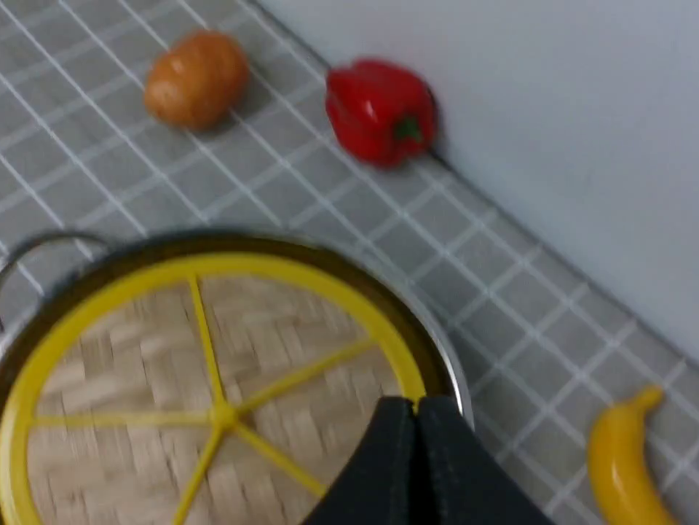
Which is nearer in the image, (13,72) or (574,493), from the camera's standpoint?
(574,493)

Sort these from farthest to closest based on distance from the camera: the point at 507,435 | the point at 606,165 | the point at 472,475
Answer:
the point at 507,435
the point at 606,165
the point at 472,475

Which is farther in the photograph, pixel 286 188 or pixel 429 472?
pixel 286 188

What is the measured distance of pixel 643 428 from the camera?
456 mm

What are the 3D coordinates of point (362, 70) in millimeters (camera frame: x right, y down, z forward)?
(10, -142, 494)

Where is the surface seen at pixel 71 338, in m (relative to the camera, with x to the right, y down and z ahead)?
(-0.151, 0.042, 0.371)

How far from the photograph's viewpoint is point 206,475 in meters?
0.346

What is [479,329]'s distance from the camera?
495mm

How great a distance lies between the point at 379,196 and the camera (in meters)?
0.542

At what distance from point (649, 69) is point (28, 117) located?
0.469 metres

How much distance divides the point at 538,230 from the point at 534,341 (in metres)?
0.088

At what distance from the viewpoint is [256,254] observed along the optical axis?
398mm

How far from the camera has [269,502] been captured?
343 mm

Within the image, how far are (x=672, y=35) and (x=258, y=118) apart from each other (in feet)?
1.133

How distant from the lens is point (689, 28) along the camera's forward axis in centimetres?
30.5

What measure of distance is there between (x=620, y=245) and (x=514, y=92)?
0.424 feet

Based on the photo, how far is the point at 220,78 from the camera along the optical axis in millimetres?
526

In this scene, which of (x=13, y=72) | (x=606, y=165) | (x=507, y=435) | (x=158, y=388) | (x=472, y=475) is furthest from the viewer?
(x=13, y=72)

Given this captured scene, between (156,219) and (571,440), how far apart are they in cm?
35.2

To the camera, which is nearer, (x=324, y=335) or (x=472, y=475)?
(x=472, y=475)

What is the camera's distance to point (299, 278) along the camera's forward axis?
0.395 meters

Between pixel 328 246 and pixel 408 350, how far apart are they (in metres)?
0.080

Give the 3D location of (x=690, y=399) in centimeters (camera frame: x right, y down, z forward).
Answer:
(25.5, 10.3, 48.0)
